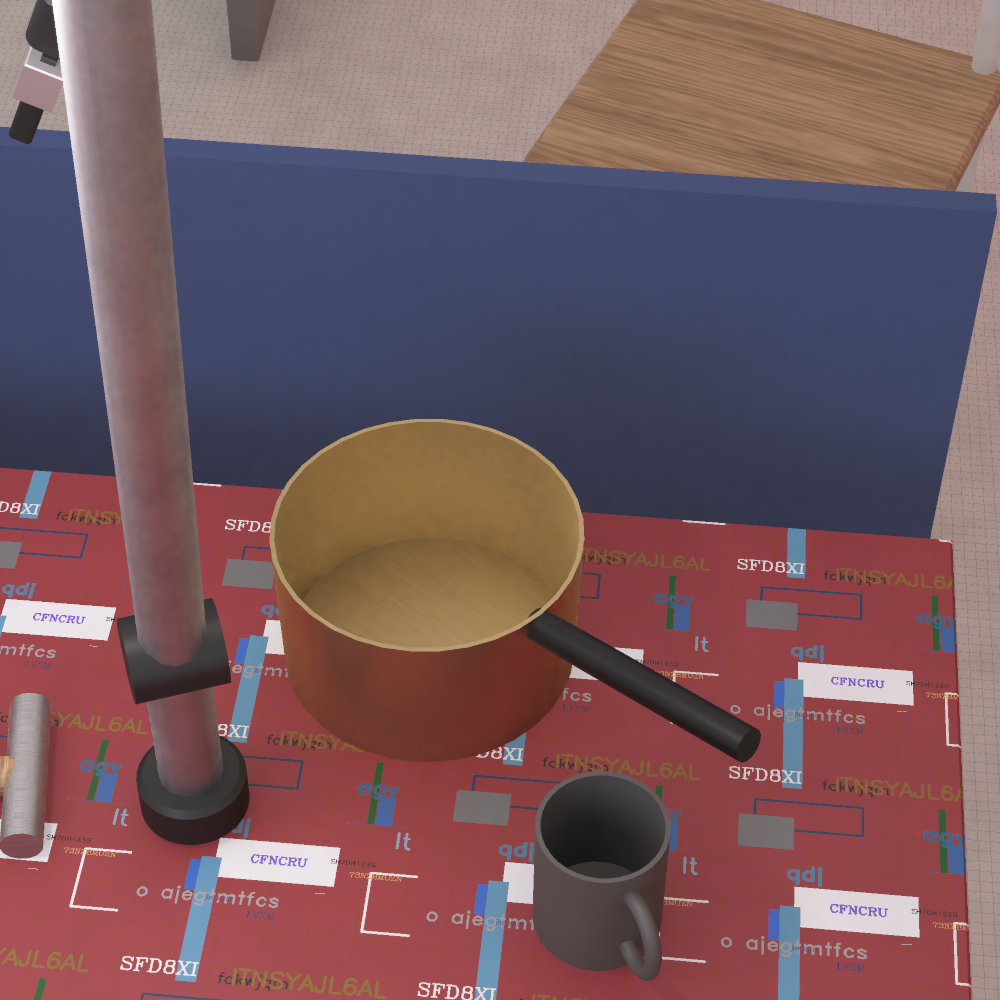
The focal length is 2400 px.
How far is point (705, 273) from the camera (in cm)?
172.1
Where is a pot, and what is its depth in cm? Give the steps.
Position in the image: (445, 577)
Opposite edges: (514, 739), (515, 438)
Size in pixels = √((515 - 514)² + (739 - 438)²) = 301 px
Actual size ≈ 19.8 cm
Depth = focal length · actual size / size in pixels = 2400 · 19.8 / 301 = 157.9 cm
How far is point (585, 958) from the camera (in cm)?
143.1
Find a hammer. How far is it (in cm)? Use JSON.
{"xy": [25, 776], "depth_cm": 150.2}
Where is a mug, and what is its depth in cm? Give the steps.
Position in the image: (601, 845)
Opposite edges: (593, 970), (606, 772)
Size in pixels = √((606 - 593)² + (970 - 772)²) = 198 px
Actual size ≈ 12.0 cm
Depth = focal length · actual size / size in pixels = 2400 · 12.0 / 198 = 145.5 cm
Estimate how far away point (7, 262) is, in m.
1.779
